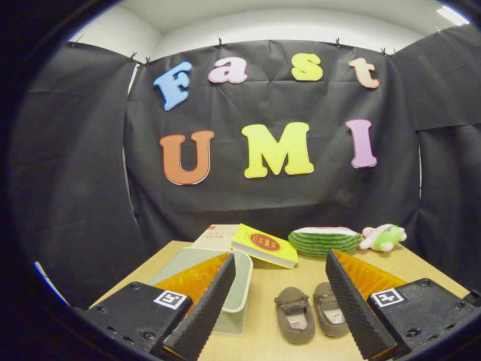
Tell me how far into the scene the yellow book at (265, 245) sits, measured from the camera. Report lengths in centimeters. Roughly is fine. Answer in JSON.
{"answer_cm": 66}

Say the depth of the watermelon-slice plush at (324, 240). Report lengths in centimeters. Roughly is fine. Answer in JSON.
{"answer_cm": 58}

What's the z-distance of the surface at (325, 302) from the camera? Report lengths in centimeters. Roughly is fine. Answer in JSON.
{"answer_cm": 32}

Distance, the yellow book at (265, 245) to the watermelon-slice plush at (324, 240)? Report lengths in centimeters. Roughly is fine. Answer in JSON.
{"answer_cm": 23}

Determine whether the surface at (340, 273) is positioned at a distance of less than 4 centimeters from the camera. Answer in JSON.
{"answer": false}

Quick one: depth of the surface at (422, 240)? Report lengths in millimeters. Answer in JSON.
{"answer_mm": 614}

